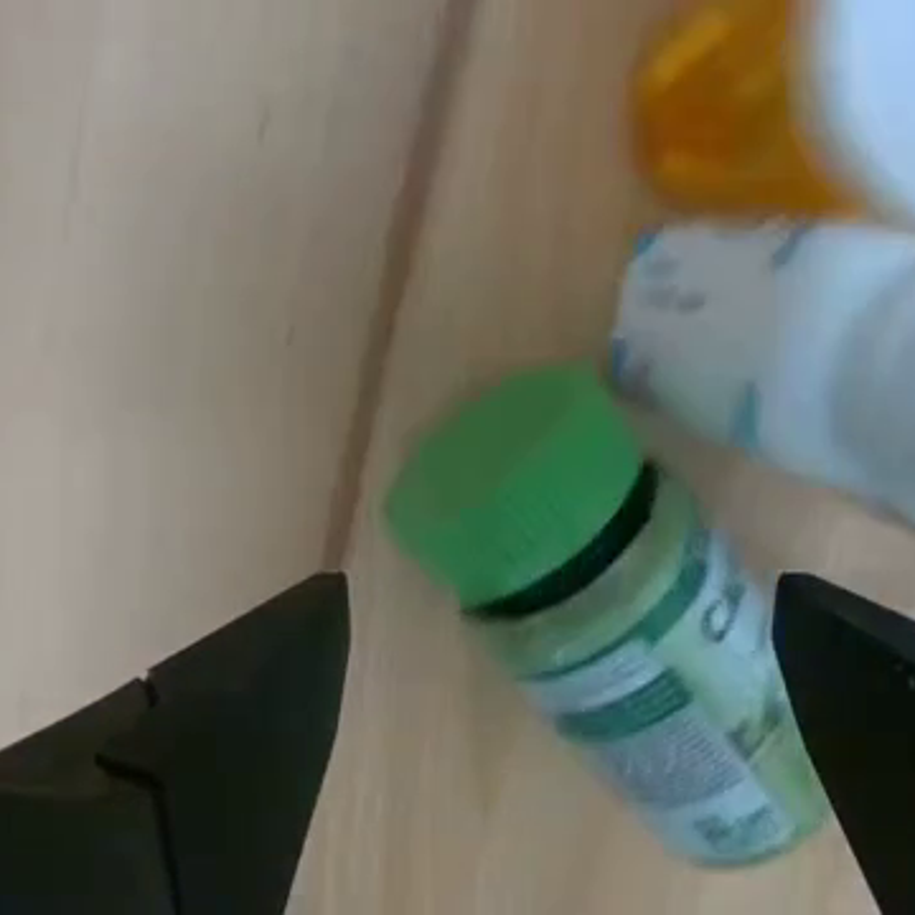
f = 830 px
<question>Could you tell me how far apart the green bottle at (542, 519) and the green cap at (519, 471) really are? Answer in a sentence.</question>
<answer>Measured point to point, the green bottle at (542, 519) and the green cap at (519, 471) are 0.8 centimeters apart.</answer>
<question>8.2 centimeters wide hole, the green cap at (519, 471) pass or not
Write 1 for yes and 0 for no.</question>
<answer>1</answer>
<question>How far back from the lens is the green bottle at (542, 519)? Answer in a sentence.</question>
<answer>The camera sees the green bottle at (542, 519) at a depth of 13.0 centimeters.</answer>
<question>Report the depth value at the green cap at (519, 471). Answer in a sentence.</question>
<answer>From the viewpoint of this photo, the green cap at (519, 471) is 13.1 centimeters away.</answer>
